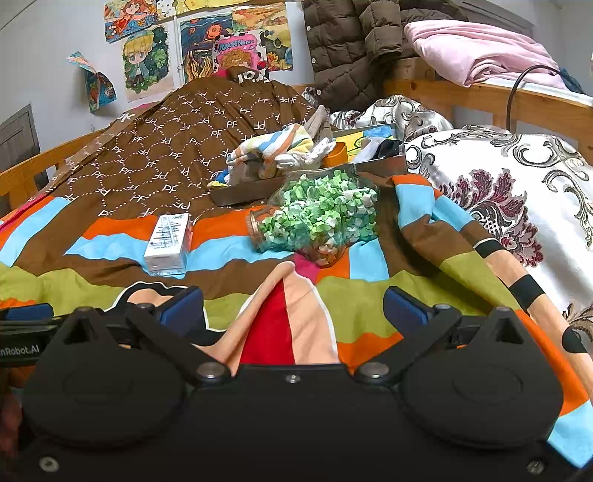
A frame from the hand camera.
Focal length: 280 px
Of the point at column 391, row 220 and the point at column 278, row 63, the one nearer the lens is the point at column 391, row 220.
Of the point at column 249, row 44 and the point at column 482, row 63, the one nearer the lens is the point at column 482, row 63.
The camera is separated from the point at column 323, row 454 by 3.6 cm.
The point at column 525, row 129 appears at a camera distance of 35.6 cm.
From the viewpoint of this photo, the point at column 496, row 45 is 41.4 cm away.
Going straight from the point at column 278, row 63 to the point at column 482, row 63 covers 104.2 cm.
